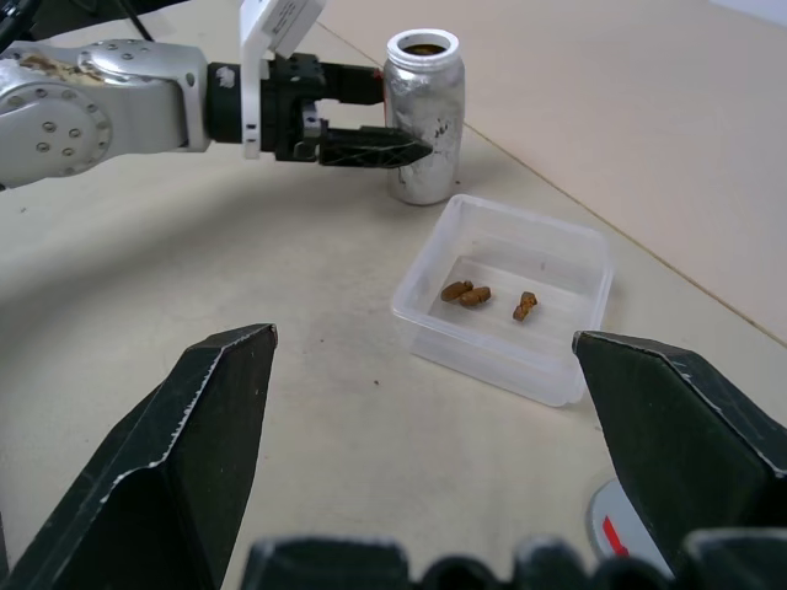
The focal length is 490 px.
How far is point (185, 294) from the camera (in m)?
0.313
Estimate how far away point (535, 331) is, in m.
0.290
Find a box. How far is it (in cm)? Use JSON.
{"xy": [508, 299], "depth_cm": 30.7}
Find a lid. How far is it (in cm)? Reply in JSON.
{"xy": [610, 529], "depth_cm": 22.0}
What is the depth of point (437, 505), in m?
0.228
